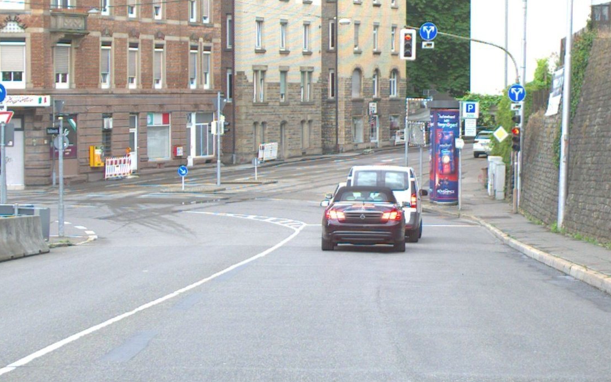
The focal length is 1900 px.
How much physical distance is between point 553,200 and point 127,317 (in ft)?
132

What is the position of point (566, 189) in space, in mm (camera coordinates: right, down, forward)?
(7693, -48, 56116)

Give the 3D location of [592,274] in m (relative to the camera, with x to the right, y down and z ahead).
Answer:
(4.63, 1.33, 30.71)

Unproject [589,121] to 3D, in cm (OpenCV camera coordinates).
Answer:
(789, -191, 5299)

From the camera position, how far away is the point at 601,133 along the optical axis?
48.6m

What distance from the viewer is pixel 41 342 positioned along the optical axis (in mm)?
16947

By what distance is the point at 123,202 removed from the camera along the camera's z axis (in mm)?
68925

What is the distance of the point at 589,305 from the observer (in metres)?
23.7

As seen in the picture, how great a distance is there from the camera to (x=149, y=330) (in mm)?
18159

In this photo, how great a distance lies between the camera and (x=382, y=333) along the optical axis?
59.9ft

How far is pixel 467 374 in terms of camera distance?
15.0m

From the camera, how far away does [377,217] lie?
130 feet

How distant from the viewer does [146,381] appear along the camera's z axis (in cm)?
1407
